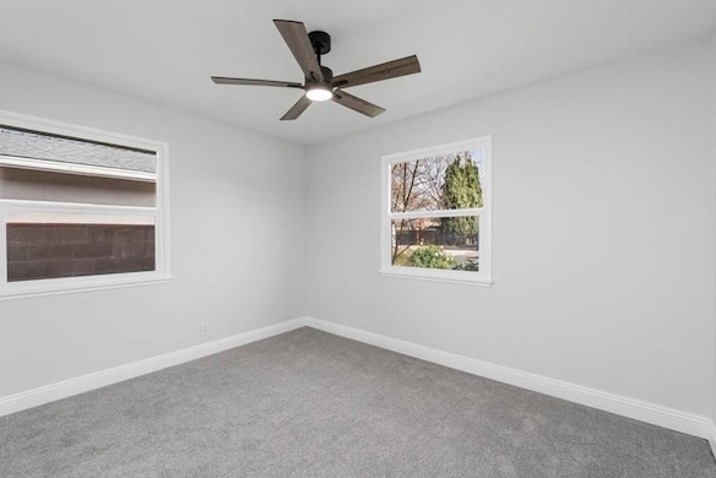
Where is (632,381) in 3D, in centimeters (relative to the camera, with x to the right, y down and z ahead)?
(196, 102, 257)

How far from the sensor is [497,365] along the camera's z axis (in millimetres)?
3215

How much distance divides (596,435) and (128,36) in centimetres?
400

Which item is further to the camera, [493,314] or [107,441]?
[493,314]

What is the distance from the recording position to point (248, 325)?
4212 millimetres

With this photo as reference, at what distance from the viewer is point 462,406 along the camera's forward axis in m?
2.73

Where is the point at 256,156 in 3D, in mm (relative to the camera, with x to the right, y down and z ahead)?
(-1245, -1016, 4277)

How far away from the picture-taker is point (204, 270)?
12.4 feet

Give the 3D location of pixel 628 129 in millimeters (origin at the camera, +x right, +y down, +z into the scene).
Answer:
(1929, -785, 2560)

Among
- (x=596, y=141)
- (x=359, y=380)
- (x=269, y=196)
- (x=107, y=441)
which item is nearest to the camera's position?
(x=107, y=441)

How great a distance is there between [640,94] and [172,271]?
4203 millimetres

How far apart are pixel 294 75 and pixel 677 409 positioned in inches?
142

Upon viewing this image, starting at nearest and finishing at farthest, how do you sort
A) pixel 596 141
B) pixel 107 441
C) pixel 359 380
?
pixel 107 441 → pixel 596 141 → pixel 359 380

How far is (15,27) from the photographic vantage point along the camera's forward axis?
2109mm

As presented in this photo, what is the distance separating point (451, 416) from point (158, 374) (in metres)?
2.64

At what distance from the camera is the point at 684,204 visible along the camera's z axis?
93.5 inches

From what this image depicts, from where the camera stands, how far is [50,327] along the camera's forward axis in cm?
274

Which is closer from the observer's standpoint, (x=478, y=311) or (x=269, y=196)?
(x=478, y=311)

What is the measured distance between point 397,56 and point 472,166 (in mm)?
1380

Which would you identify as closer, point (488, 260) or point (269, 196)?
point (488, 260)

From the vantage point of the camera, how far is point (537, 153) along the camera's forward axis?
2969 mm

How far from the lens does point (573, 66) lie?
267cm

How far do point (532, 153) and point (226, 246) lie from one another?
3.24 meters
